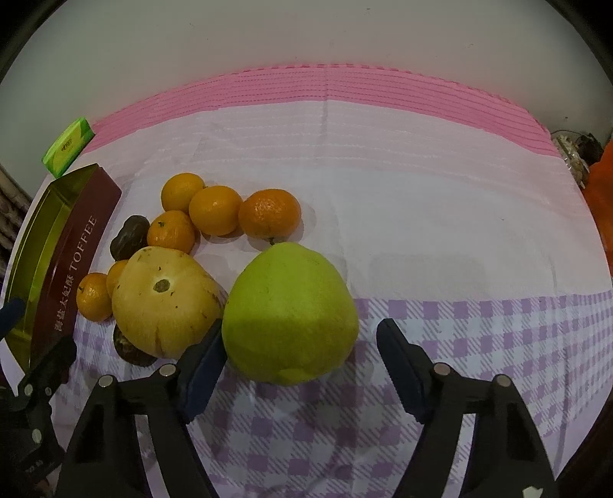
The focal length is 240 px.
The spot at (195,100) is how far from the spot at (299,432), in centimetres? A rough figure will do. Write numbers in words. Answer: Thirty-nine centimetres
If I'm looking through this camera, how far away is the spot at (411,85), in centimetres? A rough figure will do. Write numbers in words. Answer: Twenty-three centimetres
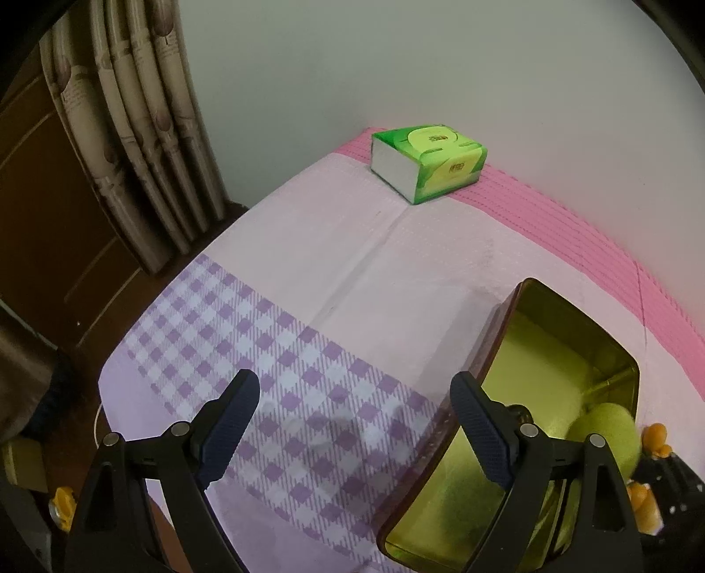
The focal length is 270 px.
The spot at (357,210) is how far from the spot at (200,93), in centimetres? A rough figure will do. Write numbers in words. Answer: Eighty-one centimetres
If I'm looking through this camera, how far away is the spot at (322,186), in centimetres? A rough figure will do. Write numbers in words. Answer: Thirty-three centimetres
